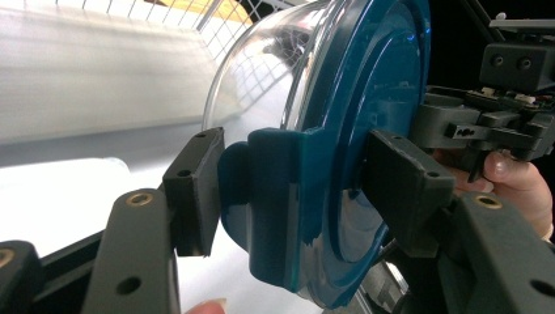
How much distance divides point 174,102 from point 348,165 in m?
0.296

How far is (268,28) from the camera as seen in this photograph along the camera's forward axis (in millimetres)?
128

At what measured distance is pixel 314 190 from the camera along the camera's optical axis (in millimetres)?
89

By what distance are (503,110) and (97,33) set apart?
393 millimetres

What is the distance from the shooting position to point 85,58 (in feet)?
0.959

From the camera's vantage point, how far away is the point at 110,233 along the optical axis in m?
0.062

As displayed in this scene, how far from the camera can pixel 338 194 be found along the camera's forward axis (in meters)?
0.100

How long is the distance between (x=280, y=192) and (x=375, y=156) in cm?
4.0

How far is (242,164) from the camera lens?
0.095 metres

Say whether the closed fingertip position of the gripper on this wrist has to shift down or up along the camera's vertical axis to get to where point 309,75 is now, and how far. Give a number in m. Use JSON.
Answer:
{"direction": "up", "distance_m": 0.032}

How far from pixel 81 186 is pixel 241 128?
0.206m

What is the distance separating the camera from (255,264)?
3.77 inches

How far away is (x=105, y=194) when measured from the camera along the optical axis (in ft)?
0.842

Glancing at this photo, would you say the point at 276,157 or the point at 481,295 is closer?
the point at 481,295

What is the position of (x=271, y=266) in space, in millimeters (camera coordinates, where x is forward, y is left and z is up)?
(93, 1, -36)

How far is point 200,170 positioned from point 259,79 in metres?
0.054

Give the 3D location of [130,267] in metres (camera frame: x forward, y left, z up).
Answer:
(0.053, 0.028, -0.021)

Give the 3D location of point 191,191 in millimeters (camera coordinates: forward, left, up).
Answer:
(76, 23, -9)

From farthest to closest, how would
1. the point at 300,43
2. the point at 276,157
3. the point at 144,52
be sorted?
1. the point at 144,52
2. the point at 300,43
3. the point at 276,157

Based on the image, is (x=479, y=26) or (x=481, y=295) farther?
(x=479, y=26)

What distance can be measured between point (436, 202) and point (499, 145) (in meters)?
0.134

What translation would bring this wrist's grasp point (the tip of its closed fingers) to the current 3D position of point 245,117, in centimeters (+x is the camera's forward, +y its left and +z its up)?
(0.5, 2.3, 2.3)

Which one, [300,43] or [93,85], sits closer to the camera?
[300,43]

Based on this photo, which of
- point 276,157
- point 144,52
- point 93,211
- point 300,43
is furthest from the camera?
point 144,52

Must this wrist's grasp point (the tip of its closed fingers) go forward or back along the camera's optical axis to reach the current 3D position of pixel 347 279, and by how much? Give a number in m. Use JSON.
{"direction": "forward", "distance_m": 0.026}

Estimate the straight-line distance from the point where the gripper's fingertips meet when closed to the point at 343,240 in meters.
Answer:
0.035

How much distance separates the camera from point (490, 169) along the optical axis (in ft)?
0.647
